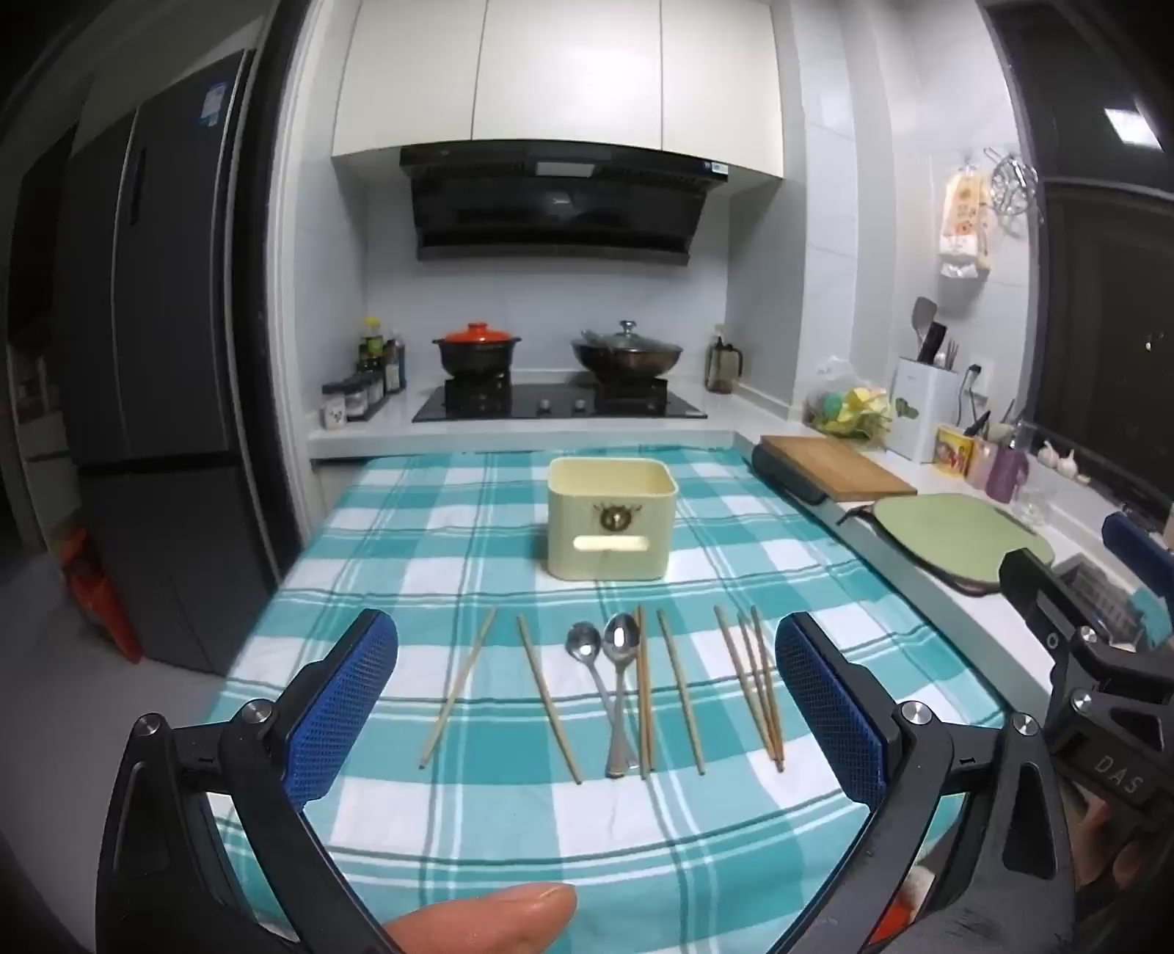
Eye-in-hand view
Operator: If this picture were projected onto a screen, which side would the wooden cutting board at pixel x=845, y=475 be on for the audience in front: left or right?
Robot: right
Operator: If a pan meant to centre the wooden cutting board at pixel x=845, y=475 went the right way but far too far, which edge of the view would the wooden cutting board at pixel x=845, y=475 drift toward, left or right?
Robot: left
